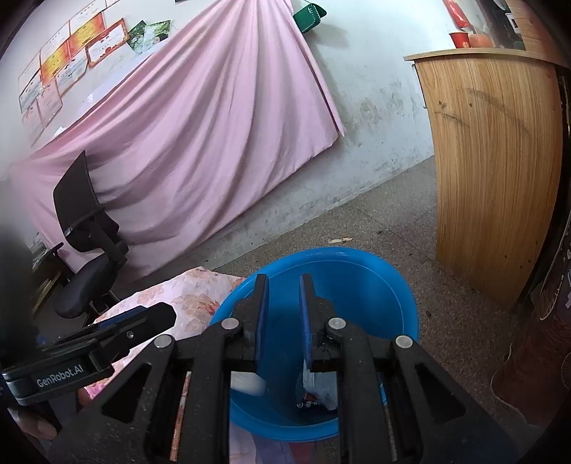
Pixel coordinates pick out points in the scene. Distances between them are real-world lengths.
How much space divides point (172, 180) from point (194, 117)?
323mm

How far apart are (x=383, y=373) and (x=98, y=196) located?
127.6cm

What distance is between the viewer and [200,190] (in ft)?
3.313

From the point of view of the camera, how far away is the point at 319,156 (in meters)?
1.160

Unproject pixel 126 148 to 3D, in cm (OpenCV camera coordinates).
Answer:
(-77.2, -39.0, 83.8)

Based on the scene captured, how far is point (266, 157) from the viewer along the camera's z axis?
1.018 metres

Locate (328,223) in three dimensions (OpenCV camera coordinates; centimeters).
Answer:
(26.1, -1.7, 121.6)

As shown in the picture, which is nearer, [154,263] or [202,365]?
[202,365]

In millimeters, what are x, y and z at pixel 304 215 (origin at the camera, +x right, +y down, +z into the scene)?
(135, -69, 1287)

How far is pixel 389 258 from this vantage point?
832 mm

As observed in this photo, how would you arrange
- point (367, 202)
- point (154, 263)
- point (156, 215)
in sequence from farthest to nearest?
point (367, 202), point (154, 263), point (156, 215)

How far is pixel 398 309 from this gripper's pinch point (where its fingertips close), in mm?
160

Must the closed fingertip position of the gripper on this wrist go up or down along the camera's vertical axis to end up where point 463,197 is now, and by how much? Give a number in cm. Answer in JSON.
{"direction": "up", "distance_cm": 12.1}

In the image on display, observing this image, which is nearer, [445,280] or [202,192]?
[445,280]

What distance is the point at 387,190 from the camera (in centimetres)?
124.9

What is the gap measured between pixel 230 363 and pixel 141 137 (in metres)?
1.134

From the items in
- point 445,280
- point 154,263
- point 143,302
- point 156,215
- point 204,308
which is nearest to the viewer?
point 204,308

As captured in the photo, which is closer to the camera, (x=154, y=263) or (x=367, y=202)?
(x=154, y=263)

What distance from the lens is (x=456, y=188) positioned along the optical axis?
0.471 m

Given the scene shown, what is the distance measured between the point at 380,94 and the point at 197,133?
42.96 inches

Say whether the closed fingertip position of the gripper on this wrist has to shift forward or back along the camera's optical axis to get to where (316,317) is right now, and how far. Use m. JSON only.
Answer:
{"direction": "back", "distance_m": 0.043}

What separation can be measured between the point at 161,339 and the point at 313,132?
1.106 metres

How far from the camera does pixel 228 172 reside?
3.275 feet

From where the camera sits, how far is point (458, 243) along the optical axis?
0.543 meters

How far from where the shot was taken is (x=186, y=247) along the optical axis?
1.080 metres

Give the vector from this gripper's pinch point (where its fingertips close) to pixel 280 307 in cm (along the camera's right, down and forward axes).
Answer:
(-0.3, 10.0, 22.8)

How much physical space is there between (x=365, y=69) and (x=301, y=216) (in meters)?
1.008
